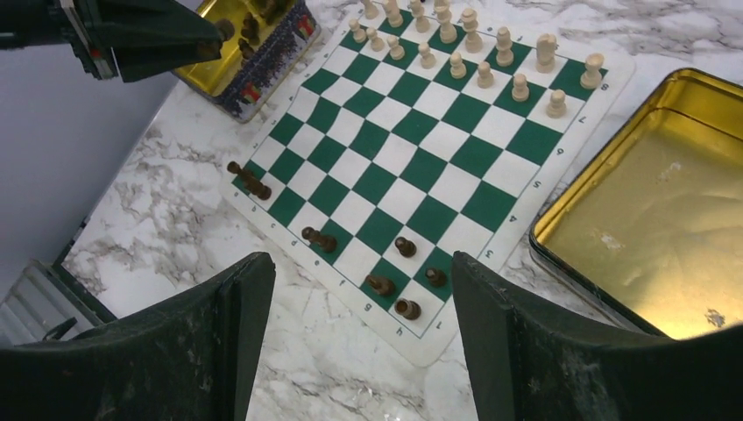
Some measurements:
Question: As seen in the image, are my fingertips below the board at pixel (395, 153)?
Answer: yes

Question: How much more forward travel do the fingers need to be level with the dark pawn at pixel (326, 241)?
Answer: 13.8 cm

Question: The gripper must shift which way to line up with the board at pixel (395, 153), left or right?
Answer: right

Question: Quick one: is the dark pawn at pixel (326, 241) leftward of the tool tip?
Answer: yes

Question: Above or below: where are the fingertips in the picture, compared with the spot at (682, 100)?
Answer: below

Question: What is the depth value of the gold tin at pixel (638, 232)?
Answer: 29.0 cm

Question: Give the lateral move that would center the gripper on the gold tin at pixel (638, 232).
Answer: right: 20.9 cm

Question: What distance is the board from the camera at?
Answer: 39.6 cm

